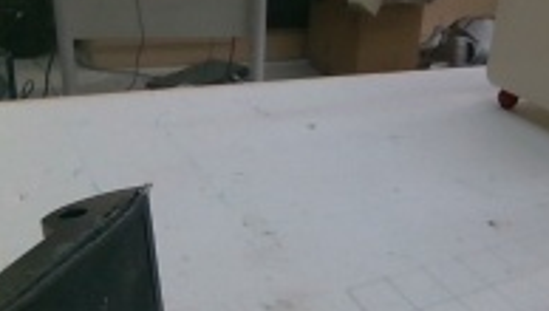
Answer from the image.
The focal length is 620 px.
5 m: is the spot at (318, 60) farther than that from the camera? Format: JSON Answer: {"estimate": false}
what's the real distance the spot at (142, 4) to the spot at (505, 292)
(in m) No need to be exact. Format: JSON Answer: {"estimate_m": 1.95}
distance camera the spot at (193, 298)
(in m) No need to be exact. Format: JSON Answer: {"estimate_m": 0.25}
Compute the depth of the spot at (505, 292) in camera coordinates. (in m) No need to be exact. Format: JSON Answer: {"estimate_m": 0.25}
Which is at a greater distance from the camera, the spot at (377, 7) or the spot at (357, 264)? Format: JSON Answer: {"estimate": "spot at (377, 7)"}
